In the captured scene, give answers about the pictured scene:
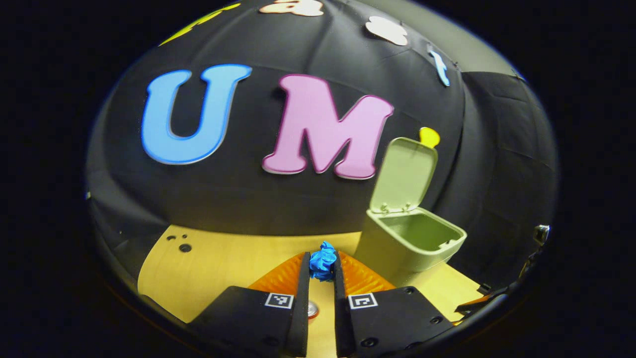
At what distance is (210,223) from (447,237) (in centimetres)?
74.0

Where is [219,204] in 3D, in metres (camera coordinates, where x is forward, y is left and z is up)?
(0.430, 0.314, -0.071)

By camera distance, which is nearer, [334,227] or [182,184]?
[182,184]

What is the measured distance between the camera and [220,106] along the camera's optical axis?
301 millimetres

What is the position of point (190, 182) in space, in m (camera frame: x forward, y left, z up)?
(0.363, 0.386, 0.005)

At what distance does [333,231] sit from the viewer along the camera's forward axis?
24.88 inches

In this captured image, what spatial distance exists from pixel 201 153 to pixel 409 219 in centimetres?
61.7

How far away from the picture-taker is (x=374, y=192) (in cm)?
32.9

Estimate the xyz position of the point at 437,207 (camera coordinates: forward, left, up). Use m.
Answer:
(0.694, -0.651, -0.146)

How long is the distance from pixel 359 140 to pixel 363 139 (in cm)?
1.4

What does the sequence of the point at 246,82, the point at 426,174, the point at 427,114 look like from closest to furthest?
the point at 246,82
the point at 426,174
the point at 427,114

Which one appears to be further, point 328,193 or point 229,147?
point 328,193

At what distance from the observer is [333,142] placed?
431mm

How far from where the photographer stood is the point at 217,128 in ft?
1.06

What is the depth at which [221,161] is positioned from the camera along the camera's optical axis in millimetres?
369

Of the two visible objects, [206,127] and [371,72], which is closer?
[206,127]

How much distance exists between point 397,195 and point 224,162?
45.6cm

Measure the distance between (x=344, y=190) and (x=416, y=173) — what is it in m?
0.25

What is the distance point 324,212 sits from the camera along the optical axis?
21.96 inches

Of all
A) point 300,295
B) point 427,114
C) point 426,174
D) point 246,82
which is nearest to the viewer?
point 300,295

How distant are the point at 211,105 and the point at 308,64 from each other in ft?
0.92

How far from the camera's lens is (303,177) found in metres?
0.46

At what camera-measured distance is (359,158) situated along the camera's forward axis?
1.557 ft
